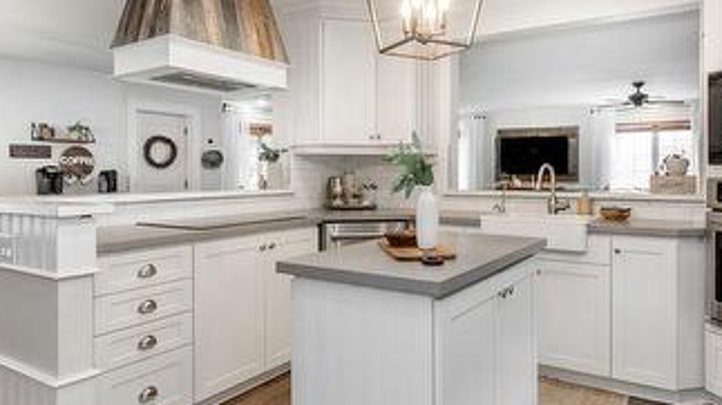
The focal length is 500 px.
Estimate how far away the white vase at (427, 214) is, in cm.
183.0
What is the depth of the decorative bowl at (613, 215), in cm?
292.6
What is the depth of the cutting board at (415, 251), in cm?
173.6
